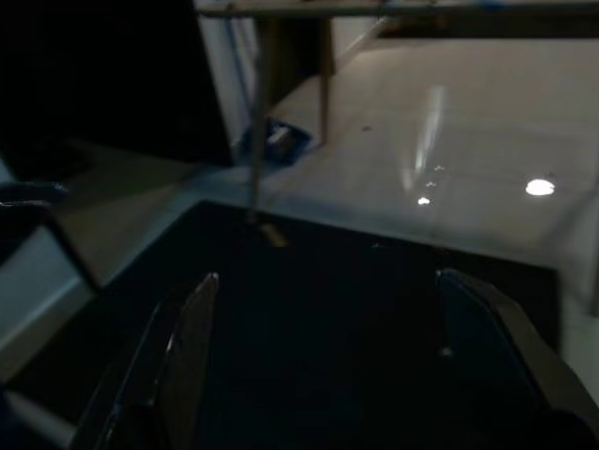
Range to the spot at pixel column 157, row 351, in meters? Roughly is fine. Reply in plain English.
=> From the lens, the spot at pixel column 157, row 351 is about 0.07 m away.
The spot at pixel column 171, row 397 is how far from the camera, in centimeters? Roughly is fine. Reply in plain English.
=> From the viewpoint of this photo, the spot at pixel column 171, row 397 is 7 cm away.
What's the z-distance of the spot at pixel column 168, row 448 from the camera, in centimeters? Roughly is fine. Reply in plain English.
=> The distance between the lens and the spot at pixel column 168, row 448 is 7 cm.
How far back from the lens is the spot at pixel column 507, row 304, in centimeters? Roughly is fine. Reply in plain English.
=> The spot at pixel column 507, row 304 lies at roughly 9 cm from the camera.
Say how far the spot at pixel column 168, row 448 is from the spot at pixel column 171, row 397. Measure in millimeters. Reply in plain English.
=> Measured point to point, the spot at pixel column 168, row 448 and the spot at pixel column 171, row 397 are 8 mm apart.
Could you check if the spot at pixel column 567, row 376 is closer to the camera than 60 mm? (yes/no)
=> no
